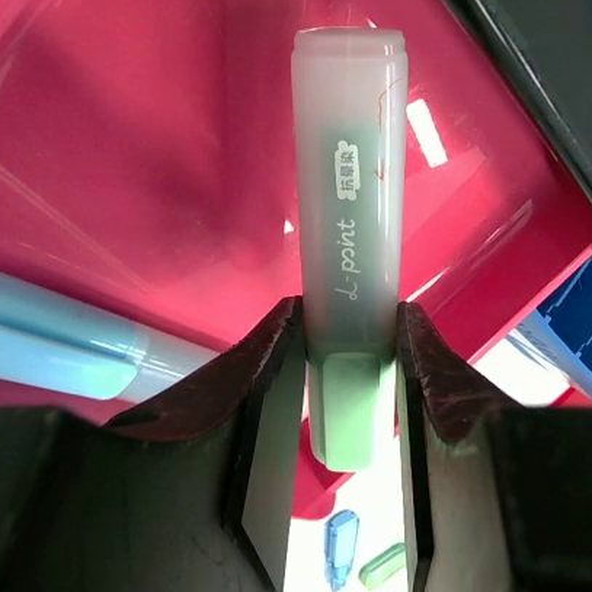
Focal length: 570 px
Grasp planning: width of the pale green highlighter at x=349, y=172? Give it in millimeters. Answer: 21
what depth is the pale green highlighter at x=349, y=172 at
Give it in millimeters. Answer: 111
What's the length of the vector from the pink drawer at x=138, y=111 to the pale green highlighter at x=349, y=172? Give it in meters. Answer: 0.052
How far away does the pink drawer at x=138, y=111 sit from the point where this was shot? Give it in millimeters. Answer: 127
